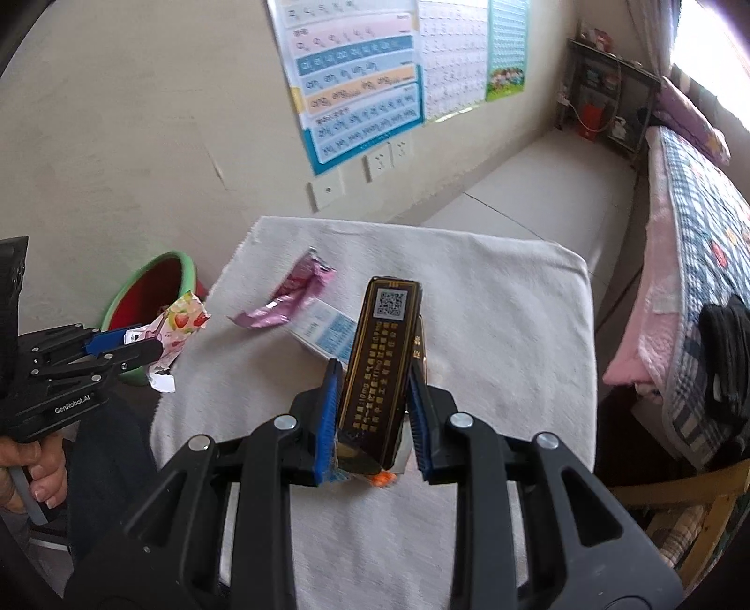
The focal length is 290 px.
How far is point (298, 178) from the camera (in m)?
0.602
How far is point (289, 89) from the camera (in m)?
0.444
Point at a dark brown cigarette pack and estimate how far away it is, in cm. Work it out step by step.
Position in the image: (378, 371)
Opposite edges: (347, 369), (408, 383)
Span in the image = √((408 - 347)² + (383 - 369)²) = 63 px
Physical span ≈ 2.4 cm
Distance from the camera = focal length × physical span / span in the image = 290 × 2.4 / 63 = 11.0 cm
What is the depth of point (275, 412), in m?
0.290
